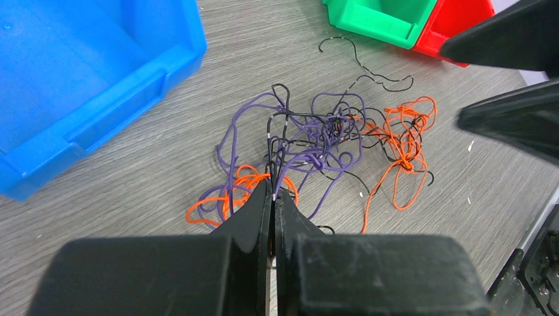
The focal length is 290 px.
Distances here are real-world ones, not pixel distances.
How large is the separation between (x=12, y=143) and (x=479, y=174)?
0.521 meters

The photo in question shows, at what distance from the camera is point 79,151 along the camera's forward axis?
0.172 m

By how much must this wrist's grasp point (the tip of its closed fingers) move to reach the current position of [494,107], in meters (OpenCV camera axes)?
(0.120, -0.046, 0.004)

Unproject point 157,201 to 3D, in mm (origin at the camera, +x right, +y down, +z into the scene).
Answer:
(-94, 33, 220)

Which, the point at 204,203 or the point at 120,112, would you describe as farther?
the point at 204,203

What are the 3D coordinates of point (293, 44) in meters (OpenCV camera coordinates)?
(0.015, -0.131, 0.325)

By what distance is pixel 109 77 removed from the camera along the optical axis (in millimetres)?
228

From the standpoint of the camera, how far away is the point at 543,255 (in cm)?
40.1

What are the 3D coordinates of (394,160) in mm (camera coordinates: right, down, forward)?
(138, 3, 341)

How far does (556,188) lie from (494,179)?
0.591 feet

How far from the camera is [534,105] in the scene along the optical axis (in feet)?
0.474

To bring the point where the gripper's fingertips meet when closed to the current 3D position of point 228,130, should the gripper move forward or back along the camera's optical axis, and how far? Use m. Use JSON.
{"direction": "forward", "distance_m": 0.111}

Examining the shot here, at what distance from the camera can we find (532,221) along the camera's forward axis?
43.6 cm

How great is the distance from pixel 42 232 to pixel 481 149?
0.528 m

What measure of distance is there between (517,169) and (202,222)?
507 millimetres

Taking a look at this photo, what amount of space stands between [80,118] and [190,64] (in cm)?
8.4

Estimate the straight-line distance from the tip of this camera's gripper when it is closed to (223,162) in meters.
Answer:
0.112

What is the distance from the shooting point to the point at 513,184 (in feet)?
1.444

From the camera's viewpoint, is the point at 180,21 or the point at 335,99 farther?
the point at 335,99

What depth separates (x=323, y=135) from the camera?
0.296 metres

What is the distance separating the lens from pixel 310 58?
331mm

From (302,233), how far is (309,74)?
0.877 ft

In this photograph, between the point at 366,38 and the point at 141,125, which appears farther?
the point at 366,38

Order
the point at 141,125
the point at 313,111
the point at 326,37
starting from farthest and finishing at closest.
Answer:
the point at 326,37, the point at 313,111, the point at 141,125

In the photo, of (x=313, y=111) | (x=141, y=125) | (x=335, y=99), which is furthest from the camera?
(x=335, y=99)

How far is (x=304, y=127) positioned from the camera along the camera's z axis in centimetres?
29.5

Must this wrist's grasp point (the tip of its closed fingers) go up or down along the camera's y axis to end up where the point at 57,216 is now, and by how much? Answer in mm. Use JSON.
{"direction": "down", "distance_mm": 21}
